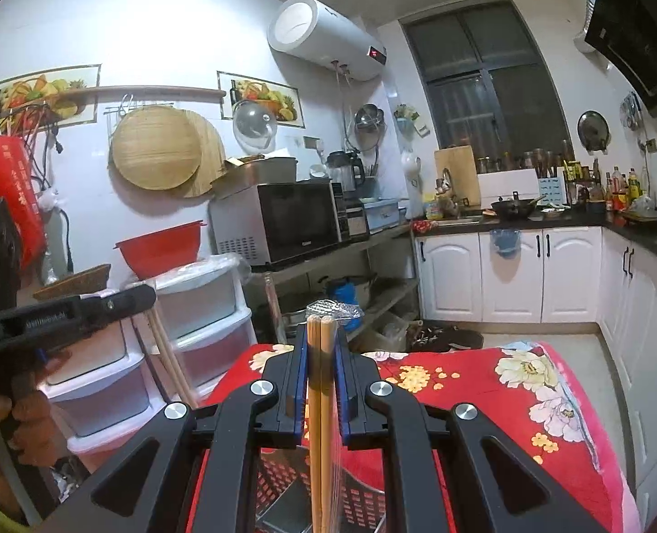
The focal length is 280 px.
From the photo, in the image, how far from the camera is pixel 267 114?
119.0 cm

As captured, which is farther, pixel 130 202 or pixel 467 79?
pixel 467 79

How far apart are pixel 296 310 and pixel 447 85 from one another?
7.399ft

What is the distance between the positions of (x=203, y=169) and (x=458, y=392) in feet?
3.729

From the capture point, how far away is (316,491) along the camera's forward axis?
0.098 metres

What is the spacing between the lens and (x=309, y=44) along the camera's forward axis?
3.951ft

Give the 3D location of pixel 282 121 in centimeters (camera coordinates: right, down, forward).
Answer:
(-25.5, -81.7, 139.5)

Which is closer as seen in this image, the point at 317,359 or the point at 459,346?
the point at 317,359

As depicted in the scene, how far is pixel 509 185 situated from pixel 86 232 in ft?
8.028

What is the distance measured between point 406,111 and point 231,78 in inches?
54.70

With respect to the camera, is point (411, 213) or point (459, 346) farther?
point (411, 213)

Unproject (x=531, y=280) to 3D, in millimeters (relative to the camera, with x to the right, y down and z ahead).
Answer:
(1197, 84, 1318)

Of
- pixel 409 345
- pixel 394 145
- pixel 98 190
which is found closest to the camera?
pixel 98 190

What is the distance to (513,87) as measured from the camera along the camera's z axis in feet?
4.897

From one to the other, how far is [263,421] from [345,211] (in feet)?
3.901

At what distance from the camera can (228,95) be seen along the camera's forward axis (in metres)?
1.109

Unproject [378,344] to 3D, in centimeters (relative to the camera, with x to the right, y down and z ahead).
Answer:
(25.6, 39.4, 136.4)

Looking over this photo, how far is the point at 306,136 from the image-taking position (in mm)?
1544

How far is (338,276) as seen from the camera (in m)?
1.684

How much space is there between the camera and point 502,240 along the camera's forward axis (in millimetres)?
1347

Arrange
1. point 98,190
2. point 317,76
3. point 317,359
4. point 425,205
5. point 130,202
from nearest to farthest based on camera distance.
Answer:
1. point 317,359
2. point 98,190
3. point 130,202
4. point 317,76
5. point 425,205

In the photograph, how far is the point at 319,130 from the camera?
1.637 m

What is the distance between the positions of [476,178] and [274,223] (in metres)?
1.694
